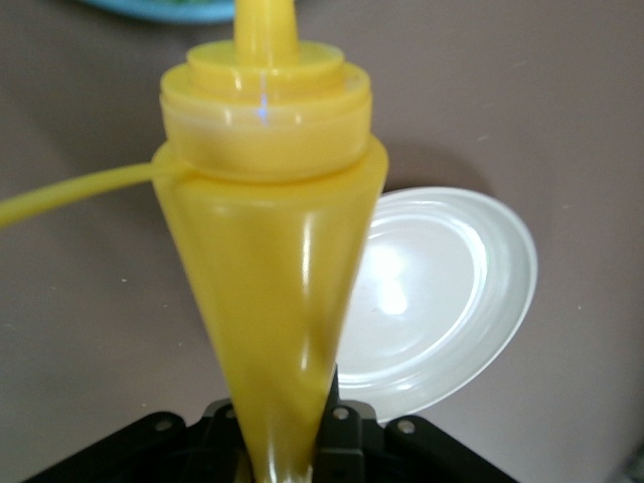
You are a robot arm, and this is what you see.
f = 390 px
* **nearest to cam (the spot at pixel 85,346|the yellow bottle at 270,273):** yellow bottle at 270,273
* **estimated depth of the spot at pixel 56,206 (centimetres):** 18
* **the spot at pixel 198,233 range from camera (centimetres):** 12
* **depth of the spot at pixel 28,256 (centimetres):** 19
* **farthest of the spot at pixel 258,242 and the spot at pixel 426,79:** spot at pixel 426,79
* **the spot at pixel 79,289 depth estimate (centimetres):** 20
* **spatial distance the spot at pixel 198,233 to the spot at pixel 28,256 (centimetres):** 12
